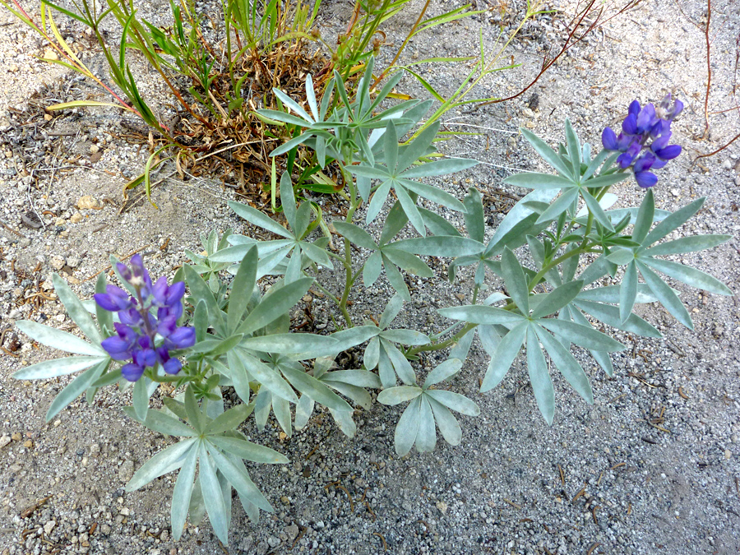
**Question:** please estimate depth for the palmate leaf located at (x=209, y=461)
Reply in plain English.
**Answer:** It's about 14.6 in away.

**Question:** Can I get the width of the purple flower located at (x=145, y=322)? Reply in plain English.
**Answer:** 2.0 in or so.

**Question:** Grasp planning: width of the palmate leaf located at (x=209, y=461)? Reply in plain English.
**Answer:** roughly 3.1 in

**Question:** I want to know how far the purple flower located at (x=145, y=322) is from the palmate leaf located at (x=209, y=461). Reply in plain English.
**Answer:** It's about 4.1 in.

